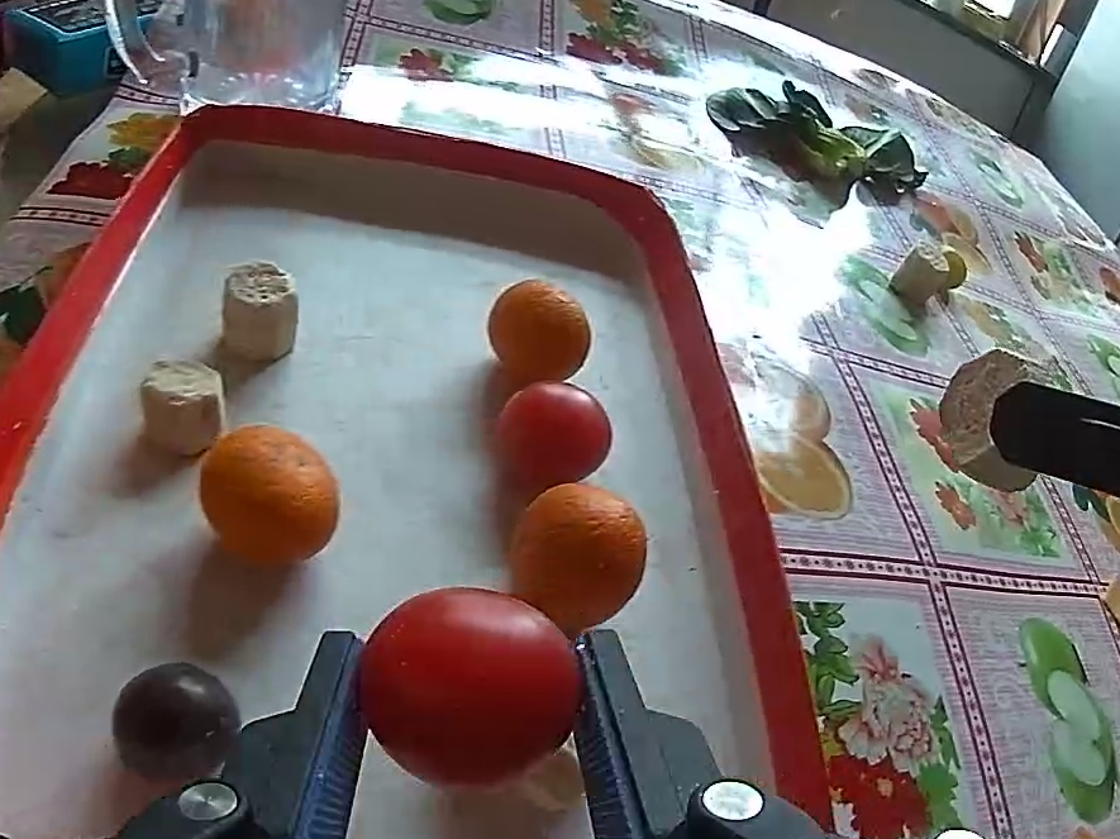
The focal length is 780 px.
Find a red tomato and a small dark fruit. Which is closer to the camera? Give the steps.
Red tomato: at (466, 681), depth: about 10.3 cm
Small dark fruit: at (171, 715), depth: about 14.1 cm
Comparison: 10.3 < 14.1
Closer: red tomato
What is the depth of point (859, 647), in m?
0.220
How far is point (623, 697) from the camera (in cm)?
10.1
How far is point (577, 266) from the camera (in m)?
0.322
